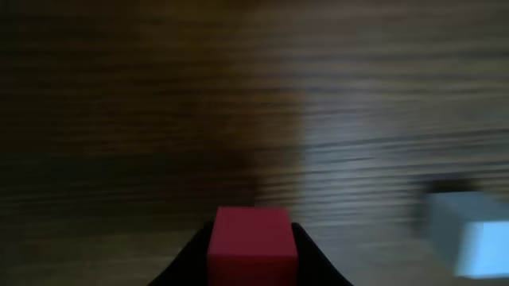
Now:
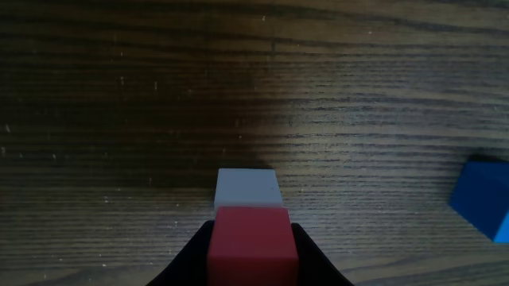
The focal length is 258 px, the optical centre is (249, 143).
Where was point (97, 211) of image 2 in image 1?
hidden
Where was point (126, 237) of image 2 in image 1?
hidden
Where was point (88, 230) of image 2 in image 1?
hidden
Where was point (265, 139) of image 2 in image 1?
[474, 167]
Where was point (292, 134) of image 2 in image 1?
[500, 161]
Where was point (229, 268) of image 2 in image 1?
on the gripper
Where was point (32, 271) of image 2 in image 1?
out of view
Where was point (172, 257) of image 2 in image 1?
on the gripper
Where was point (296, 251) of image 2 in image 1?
on the gripper
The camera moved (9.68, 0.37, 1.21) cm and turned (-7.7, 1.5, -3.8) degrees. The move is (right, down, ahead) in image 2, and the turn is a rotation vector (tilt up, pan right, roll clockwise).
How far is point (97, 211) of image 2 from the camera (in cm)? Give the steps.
In image 1: hidden, so can't triangulate
Estimated depth: about 12.3 cm
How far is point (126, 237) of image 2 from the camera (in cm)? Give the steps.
In image 1: hidden, so can't triangulate
Estimated depth: about 13.0 cm
